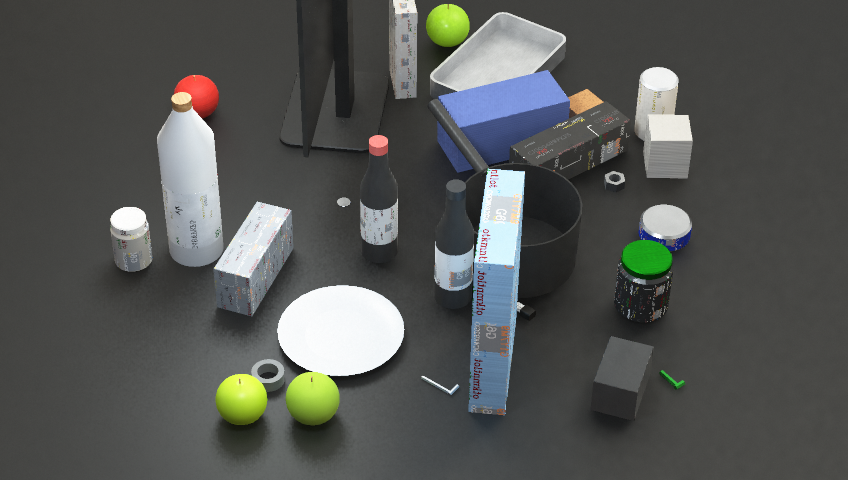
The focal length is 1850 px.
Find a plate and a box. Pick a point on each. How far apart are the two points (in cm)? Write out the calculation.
Plate: at (340, 330), depth ≈ 287.3 cm
Box: at (495, 291), depth ≈ 258.0 cm
Gap across the image ≈ 24.0 cm
Depth gap = 287.3 - 258.0 = 29.3 cm
Total distance = √(gap across the image² + depth gap²) = √(24.0² + 29.3²) = 37.9 cm
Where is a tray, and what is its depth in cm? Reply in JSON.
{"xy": [499, 55], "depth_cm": 340.0}
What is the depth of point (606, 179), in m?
3.12
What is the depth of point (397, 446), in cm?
270.5
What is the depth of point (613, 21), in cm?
348.6
